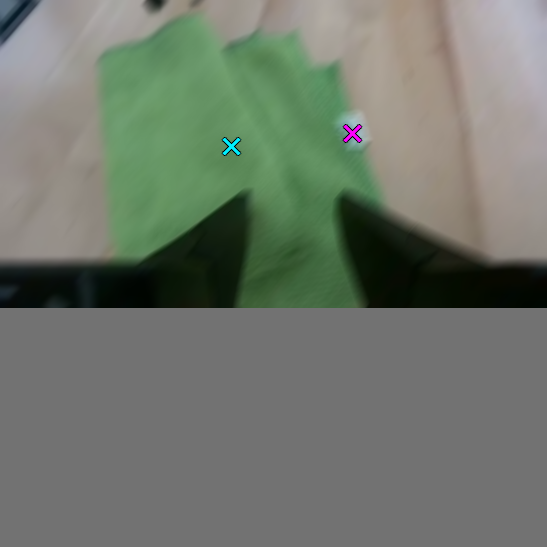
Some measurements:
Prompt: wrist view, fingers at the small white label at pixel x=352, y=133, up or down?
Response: up

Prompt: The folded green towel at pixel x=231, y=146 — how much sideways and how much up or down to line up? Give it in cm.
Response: left: 3.1 centimetres, then up: 1.0 centimetres

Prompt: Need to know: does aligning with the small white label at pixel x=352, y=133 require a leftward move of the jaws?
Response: no

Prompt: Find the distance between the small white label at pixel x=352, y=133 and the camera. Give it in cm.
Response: around 15.6 centimetres

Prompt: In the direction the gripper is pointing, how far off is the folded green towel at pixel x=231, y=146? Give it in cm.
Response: around 3.9 centimetres

